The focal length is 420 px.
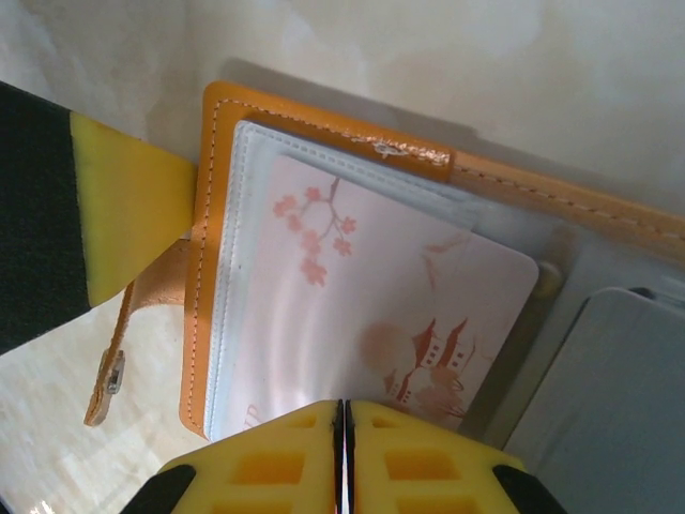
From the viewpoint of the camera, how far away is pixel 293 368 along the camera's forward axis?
0.324 feet

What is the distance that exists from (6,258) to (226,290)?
0.150ft

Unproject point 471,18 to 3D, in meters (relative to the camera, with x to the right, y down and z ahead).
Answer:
(0.021, -0.040, 0.069)

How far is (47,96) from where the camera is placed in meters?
0.134

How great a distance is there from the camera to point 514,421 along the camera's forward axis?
0.254ft

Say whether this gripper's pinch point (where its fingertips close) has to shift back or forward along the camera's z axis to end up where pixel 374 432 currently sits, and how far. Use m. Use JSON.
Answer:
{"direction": "back", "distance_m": 0.020}

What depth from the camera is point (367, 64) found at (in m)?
0.080

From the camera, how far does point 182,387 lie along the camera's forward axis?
128 millimetres

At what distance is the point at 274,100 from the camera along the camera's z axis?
87mm

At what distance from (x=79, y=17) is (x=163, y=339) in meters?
0.098

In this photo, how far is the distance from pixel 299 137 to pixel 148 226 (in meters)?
0.037

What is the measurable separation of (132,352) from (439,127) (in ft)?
0.429

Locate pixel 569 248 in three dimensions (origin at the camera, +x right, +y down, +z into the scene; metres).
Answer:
(0.037, -0.002, 0.068)

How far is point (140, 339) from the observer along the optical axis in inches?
5.68

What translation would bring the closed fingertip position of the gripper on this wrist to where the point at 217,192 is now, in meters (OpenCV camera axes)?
(-0.030, -0.051, 0.005)

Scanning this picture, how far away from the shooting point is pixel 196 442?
144mm

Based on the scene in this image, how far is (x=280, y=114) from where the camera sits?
0.283 feet

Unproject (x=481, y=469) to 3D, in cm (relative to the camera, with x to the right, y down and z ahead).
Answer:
(2.1, 3.1, 6.2)

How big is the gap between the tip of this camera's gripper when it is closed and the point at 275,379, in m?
0.021

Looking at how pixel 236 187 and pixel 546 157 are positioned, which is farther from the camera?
pixel 236 187

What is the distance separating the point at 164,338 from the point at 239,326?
1.80 inches

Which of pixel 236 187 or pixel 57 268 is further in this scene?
pixel 236 187

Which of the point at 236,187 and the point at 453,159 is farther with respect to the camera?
the point at 236,187

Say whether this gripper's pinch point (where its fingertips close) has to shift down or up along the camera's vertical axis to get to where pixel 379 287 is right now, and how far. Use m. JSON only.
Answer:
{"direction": "up", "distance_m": 0.030}

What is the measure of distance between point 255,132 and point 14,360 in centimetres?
20.0
